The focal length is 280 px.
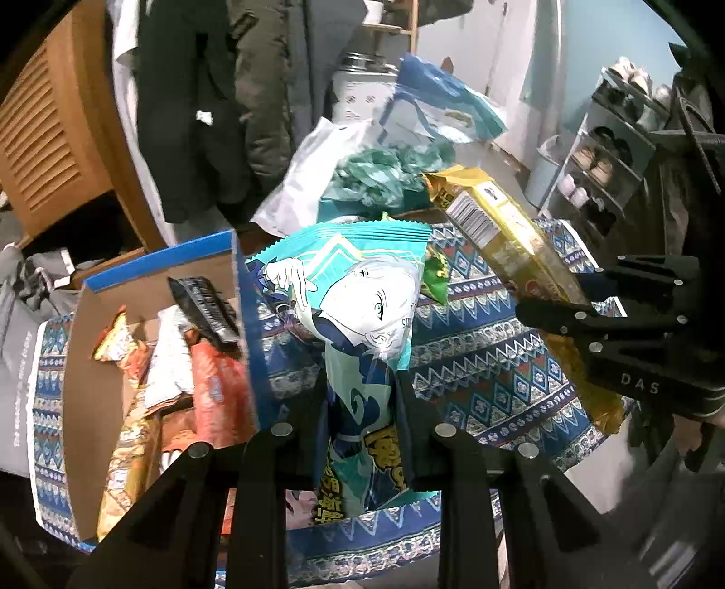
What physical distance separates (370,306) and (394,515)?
0.22m

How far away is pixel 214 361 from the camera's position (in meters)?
0.21

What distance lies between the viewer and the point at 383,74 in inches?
20.47

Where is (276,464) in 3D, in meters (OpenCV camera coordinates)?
(-0.023, 0.042, 0.063)

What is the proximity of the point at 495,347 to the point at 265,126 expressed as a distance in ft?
1.64

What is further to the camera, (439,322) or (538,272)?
(439,322)

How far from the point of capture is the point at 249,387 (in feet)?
0.57

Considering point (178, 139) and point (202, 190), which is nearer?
point (178, 139)

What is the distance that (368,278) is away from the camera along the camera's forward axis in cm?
11.6

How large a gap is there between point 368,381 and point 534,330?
0.36 meters

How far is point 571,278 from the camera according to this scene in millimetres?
133

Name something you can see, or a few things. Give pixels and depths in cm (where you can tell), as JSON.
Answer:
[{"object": "teal snack bag", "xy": [363, 318], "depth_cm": 10.8}, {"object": "blue-rimmed cardboard box", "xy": [89, 390]}]

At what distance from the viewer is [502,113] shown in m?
0.35

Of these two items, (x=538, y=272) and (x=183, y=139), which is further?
(x=183, y=139)

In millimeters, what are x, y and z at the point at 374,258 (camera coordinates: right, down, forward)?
(6, -21, 123)

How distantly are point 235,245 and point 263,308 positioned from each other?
0.11m

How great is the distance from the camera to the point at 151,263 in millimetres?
243

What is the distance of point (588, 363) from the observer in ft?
0.28
